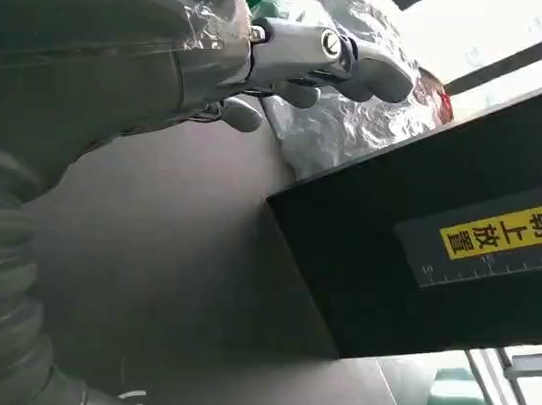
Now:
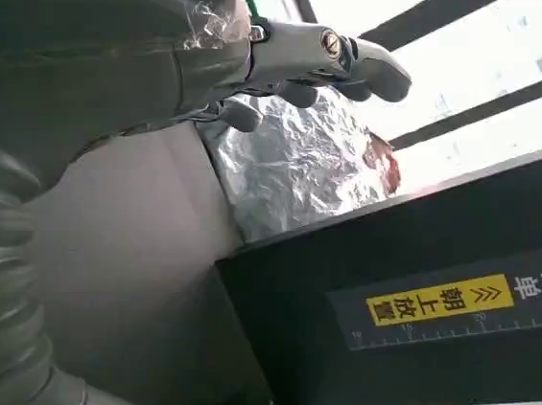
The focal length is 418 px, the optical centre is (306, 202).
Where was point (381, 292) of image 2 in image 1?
[457, 221]
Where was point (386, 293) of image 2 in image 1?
[463, 222]
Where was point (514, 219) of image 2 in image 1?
out of view
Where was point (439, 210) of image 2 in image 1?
[534, 120]
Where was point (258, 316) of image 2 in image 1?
[315, 255]
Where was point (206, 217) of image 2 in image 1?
[255, 152]
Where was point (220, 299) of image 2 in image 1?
[274, 237]
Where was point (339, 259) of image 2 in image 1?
[408, 187]
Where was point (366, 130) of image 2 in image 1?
[415, 64]
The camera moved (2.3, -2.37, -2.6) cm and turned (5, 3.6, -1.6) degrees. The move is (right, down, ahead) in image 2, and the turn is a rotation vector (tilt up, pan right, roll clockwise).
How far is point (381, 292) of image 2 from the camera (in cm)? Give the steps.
Match in image 1: (457, 221)
Lens distortion: small
With the camera's turn undone = (457, 221) rotated by (-5, -3.6, 1.6) degrees = (428, 261)
Disparity in x = 428 − 381 = 47 px
Pixels from centre = 428 − 306 = 122 px
Depth = (focal length × move right − pixels from centre × move ahead) ÷ disparity = (418 × 2.3 − 122 × (-2.6)) ÷ 47 = (961.4 − (-317.2)) ÷ 47 = 1278.6 ÷ 47 = 27.2 cm
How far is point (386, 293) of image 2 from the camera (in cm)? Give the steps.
Match in image 1: (463, 222)
Lens distortion: small
With the camera's turn undone = (463, 222) rotated by (-5, -3.6, 1.6) degrees = (434, 262)
Disparity in x = 434 − 386 = 48 px
Pixels from centre = 434 − 306 = 128 px
Depth = (focal length × move right − pixels from centre × move ahead) ÷ disparity = (418 × 2.3 − 128 × (-2.6)) ÷ 48 = (961.4 − (-332.8)) ÷ 48 = 1294.2 ÷ 48 = 27.0 cm
